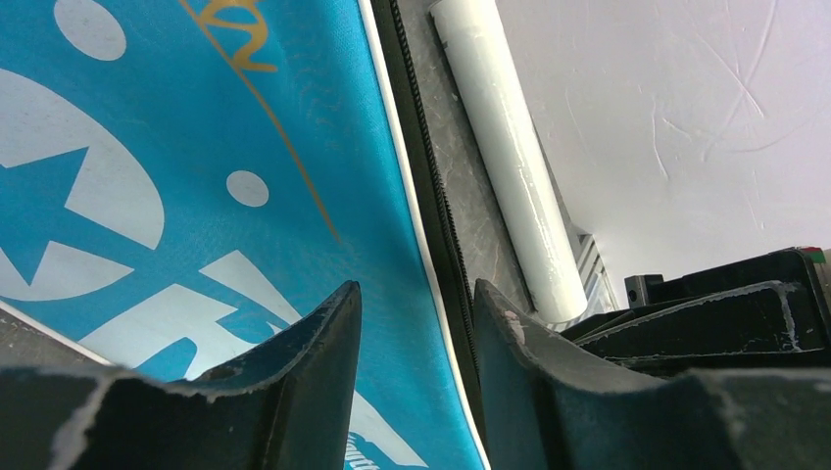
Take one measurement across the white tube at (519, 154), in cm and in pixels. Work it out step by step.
Actual size: about 6.4 cm
Edge pixels: (486, 167), (539, 148)
Apparent size = sqrt((539 - 486)^2 + (167 - 148)^2) = 56 px
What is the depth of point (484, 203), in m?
0.50
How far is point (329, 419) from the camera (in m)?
0.09
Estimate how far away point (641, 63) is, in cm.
52.3
